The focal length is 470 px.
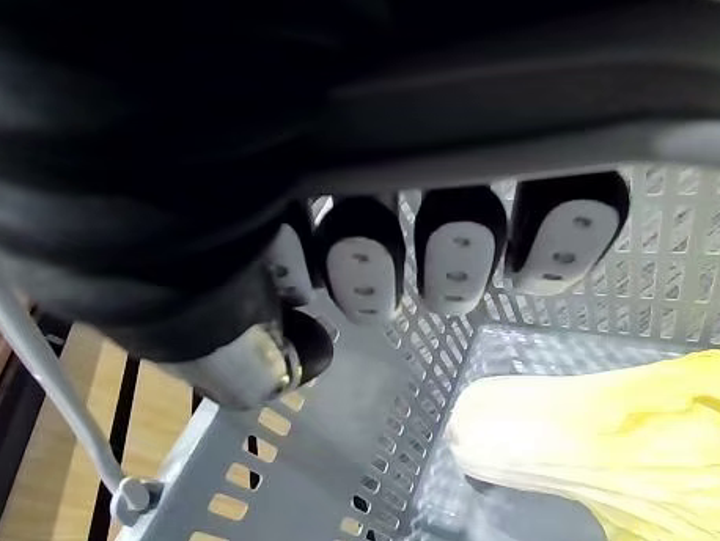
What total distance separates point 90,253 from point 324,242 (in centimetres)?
4.0

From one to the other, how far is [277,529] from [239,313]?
15.4cm

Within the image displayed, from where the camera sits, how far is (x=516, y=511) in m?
0.272

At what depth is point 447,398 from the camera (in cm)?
32.6

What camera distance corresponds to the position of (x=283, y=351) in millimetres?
97

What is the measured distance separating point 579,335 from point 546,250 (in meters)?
0.267

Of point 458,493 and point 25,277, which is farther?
point 458,493

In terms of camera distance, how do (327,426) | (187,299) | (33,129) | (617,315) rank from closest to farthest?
(33,129), (187,299), (327,426), (617,315)

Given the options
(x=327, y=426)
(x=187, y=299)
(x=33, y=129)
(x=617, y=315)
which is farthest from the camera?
(x=617, y=315)

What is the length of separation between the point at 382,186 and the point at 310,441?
16.6 cm

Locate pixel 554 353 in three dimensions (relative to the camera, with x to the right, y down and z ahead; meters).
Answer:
(0.137, 0.058, 0.326)

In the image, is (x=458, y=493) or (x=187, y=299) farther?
(x=458, y=493)

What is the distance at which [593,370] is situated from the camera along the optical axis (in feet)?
1.007

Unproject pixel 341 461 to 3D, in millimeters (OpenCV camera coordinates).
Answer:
(-9, 96, 230)

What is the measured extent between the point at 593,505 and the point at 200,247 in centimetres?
26.3

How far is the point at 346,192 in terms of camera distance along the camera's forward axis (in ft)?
0.230

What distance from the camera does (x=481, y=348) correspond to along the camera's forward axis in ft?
1.145

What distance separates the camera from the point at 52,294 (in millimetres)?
67

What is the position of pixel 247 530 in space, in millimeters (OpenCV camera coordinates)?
(-44, 101, 175)

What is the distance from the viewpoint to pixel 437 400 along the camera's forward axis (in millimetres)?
316

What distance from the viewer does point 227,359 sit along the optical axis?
84mm

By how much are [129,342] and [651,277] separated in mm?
273

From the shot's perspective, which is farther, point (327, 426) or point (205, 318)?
point (327, 426)
